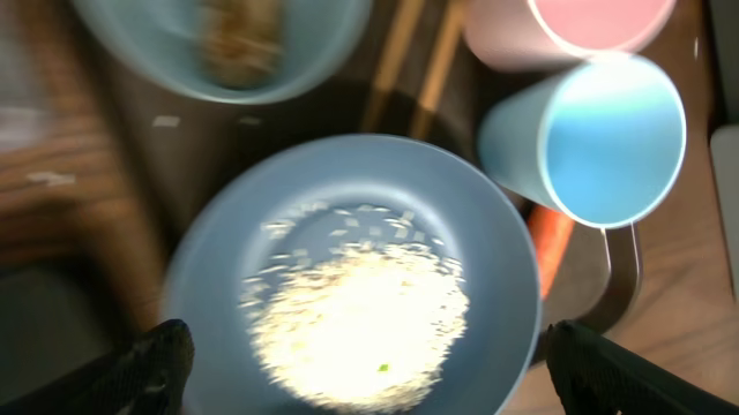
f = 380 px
The gap from the gripper tips to the small light-blue bowl @ (295, 40) is around 16.5 centimetres.
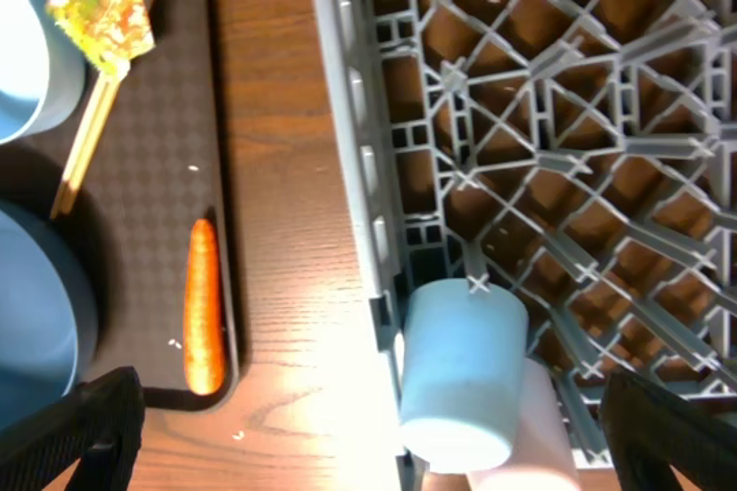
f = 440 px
The gap from the gripper tips to the light-blue cup @ (461, 368) is around 14.4 centimetres.
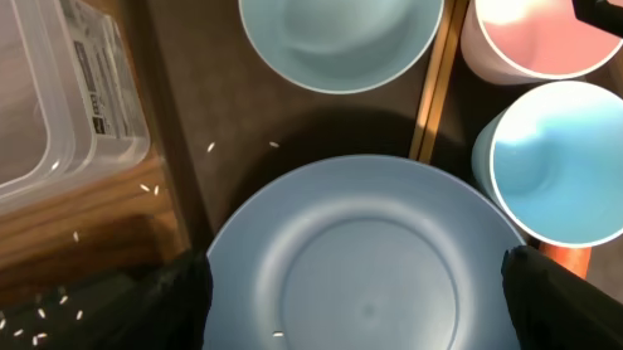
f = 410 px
The gap from the gripper tips to the chopstick is around 19.5 centimetres.
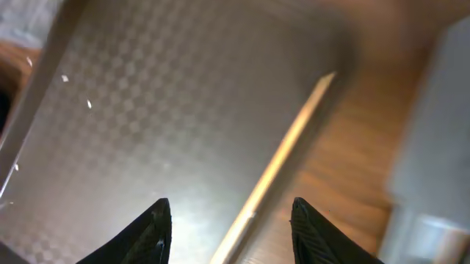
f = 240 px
The gap from the gripper tips to the chopstick @ (289, 143) is around 15.0 centimetres.
